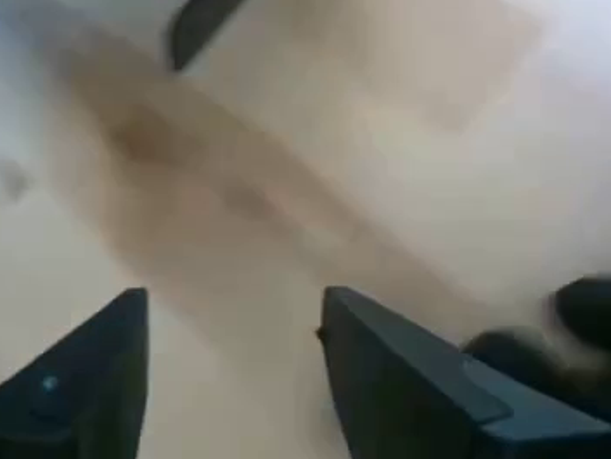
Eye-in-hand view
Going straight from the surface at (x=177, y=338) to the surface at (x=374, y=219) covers 6.5 centimetres.
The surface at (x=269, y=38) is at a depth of 17.6 centimetres.
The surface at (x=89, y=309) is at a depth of 16.4 centimetres.
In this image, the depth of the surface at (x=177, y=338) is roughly 16.0 centimetres.
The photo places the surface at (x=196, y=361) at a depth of 15.8 centimetres.
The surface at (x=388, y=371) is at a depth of 8.2 centimetres.
